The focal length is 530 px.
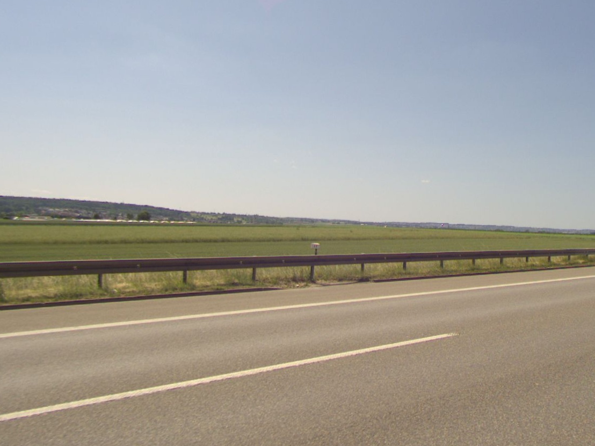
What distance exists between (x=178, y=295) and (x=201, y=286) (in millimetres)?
836

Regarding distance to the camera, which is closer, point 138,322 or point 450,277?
point 138,322

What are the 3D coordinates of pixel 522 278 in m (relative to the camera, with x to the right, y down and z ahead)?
(7.73, 1.82, 17.69)

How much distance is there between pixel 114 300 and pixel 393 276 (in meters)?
8.62

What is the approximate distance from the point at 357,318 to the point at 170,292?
200 inches

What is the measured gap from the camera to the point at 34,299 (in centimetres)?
1087

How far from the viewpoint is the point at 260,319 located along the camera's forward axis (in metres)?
9.45

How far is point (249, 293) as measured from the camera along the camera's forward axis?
42.9 feet

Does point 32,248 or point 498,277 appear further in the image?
point 32,248

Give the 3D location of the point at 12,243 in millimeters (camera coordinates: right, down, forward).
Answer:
(-30611, 2178, 60236)

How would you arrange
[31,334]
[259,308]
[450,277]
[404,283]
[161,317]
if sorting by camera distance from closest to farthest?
[31,334], [161,317], [259,308], [404,283], [450,277]

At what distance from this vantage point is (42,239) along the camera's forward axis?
6260 cm

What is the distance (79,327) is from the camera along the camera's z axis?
8555 millimetres

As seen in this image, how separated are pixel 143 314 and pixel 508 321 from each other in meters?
6.51

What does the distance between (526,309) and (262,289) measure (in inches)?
253

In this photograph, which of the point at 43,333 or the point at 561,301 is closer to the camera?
the point at 43,333

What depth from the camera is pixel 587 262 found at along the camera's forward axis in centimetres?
2461

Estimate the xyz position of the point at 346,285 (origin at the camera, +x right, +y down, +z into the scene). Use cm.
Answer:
(141, 172, 1507)

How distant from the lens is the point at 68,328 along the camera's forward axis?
8465 mm

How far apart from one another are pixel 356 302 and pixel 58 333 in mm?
5827

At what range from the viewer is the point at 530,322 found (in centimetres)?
874

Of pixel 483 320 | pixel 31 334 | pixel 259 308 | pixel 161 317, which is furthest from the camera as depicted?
pixel 259 308

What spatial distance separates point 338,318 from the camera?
30.5 ft
